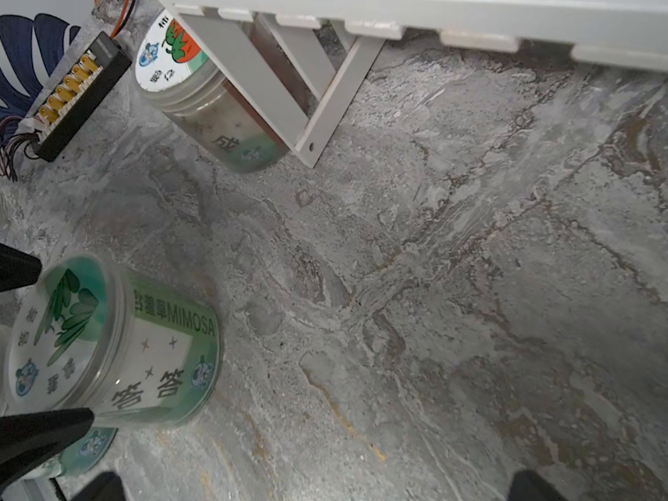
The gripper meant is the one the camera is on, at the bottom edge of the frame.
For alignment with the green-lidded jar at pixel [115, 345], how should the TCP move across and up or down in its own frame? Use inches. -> 4.0 in to the left and 1.7 in down
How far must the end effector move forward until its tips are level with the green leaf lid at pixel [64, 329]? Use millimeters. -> 115 mm
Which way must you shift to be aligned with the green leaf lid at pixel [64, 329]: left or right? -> Left
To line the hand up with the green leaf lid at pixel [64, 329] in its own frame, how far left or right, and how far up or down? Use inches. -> 5.2 in to the left and 1.6 in down
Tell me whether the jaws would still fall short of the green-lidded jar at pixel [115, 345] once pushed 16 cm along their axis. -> Nope
